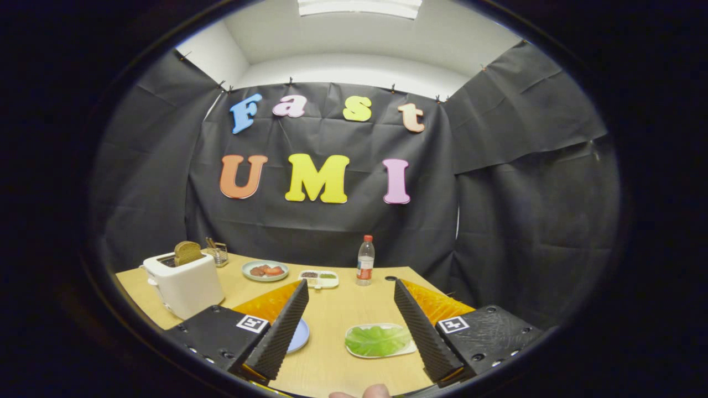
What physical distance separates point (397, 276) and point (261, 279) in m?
0.586

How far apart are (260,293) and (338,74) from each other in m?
1.662

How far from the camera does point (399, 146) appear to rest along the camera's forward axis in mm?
1084

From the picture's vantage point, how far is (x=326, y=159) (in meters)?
1.028

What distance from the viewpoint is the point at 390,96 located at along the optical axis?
1.098 metres

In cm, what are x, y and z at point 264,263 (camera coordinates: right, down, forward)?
(-44.6, 33.2, 70.8)

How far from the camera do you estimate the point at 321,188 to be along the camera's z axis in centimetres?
101.0

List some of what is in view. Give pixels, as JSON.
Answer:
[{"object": "brown bread slice", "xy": [187, 251]}, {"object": "leafy greens", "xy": [376, 340]}, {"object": "wire holder", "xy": [217, 252]}, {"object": "white toaster", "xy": [184, 283]}, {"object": "pale tray", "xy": [408, 349]}, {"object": "light blue plate", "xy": [299, 336]}]

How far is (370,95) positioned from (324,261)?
1320 mm

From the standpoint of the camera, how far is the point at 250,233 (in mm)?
901

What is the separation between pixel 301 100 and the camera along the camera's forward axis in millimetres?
1013

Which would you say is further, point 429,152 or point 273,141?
point 429,152

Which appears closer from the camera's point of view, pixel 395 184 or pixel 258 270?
pixel 258 270

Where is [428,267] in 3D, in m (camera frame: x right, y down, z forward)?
(0.458, 0.495, 1.043)

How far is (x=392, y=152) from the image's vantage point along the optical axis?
1078 millimetres

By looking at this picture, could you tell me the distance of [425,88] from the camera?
1.116 m

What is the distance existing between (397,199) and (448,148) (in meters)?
0.574

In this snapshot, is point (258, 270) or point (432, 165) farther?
point (432, 165)
